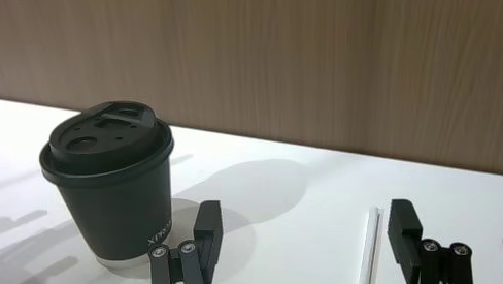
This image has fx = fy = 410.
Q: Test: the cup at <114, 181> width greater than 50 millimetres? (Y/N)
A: Y.
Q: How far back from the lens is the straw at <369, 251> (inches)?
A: 12.7
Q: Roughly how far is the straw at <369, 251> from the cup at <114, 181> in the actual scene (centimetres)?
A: 19.9
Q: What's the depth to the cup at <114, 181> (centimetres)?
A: 25.7
